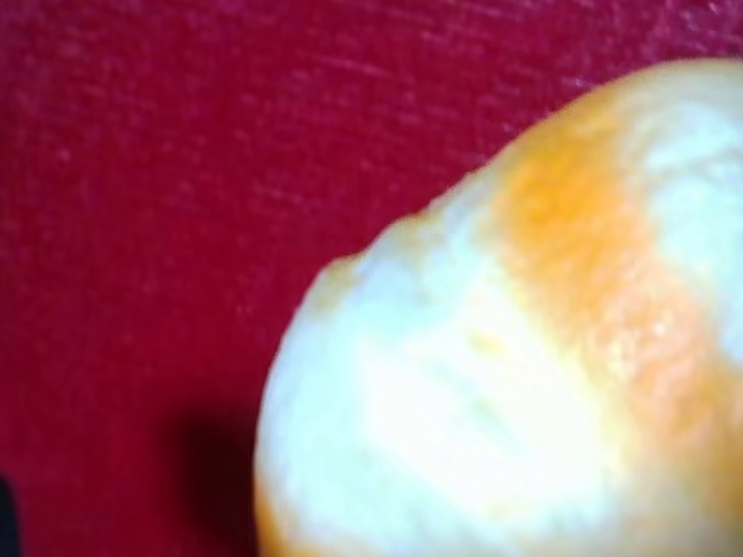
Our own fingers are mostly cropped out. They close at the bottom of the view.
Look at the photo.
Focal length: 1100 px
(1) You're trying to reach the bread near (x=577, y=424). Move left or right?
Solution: Right.
